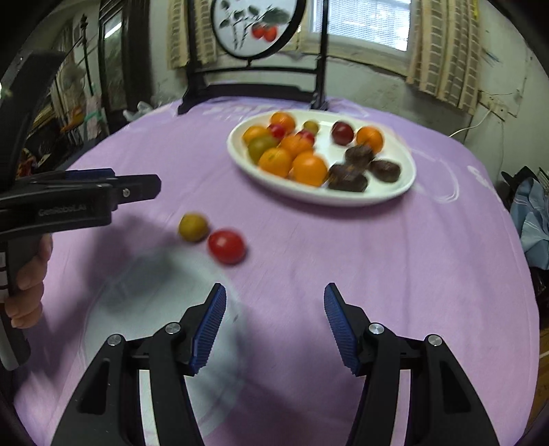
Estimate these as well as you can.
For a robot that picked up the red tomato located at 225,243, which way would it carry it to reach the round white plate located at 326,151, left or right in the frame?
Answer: Right
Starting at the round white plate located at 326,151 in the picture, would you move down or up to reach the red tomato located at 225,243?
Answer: Down
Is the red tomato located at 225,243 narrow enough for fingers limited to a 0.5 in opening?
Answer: No
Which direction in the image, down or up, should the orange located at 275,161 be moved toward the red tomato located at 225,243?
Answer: Down
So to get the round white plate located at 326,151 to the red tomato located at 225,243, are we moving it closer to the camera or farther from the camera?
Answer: Closer
